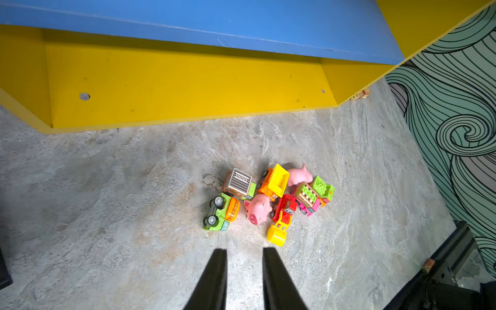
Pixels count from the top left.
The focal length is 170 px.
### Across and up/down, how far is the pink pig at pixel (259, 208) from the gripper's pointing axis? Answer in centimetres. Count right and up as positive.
1.9, -7.3

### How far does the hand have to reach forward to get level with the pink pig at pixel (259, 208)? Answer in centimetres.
11.7

